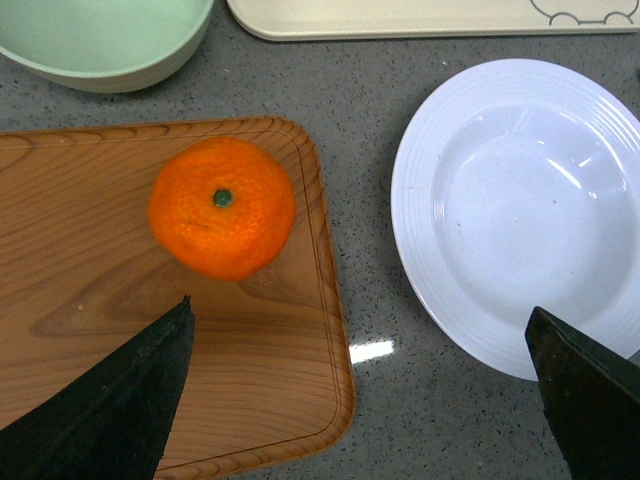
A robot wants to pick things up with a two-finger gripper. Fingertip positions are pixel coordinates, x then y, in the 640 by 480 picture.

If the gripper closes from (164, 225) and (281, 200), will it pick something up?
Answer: No

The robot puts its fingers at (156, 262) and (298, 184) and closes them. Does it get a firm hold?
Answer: Yes

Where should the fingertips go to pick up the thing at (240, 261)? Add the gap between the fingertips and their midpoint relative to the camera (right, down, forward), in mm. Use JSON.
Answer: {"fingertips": [[133, 225], [308, 201]], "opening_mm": 90, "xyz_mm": [-49, -17, 208]}

